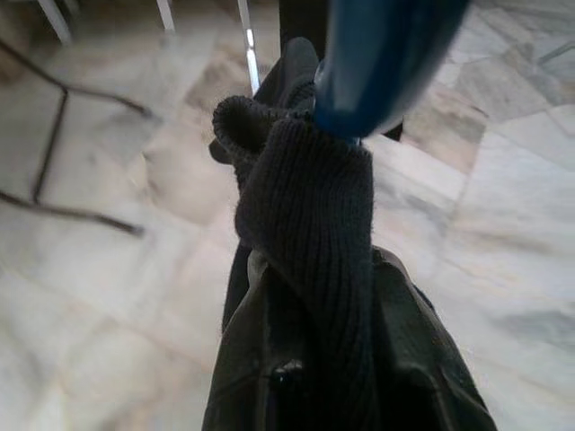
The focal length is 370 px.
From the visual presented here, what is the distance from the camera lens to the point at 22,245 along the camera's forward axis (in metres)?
0.884

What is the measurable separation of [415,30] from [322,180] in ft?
0.110

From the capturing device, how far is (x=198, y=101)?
1.205 metres

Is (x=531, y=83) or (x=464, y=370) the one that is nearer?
(x=464, y=370)

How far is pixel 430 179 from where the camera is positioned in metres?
1.013

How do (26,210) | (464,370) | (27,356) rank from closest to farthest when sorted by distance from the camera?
(464,370)
(27,356)
(26,210)

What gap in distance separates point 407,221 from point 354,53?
0.907 metres

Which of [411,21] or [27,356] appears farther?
[27,356]

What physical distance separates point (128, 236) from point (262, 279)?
0.924m

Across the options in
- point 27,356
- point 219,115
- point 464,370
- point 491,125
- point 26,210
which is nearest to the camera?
point 464,370

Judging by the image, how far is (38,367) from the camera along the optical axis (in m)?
0.760

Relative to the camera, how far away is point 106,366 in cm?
75.5

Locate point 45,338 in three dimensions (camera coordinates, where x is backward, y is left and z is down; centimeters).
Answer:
(-78.7, 53.3, 26.6)

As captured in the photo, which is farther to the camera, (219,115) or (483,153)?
(483,153)

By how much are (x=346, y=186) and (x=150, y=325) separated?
2.720 ft

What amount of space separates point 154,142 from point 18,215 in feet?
1.301

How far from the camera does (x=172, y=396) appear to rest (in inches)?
28.80

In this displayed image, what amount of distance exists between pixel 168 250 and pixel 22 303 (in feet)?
1.103

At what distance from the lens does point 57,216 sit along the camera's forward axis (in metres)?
0.927

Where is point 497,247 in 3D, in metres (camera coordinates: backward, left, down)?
(-0.894, -0.505, 0.079)

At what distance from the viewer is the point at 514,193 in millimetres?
987

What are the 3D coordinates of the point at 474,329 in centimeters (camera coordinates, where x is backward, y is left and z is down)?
(-79.4, -40.0, 24.8)

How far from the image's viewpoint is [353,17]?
6.9cm
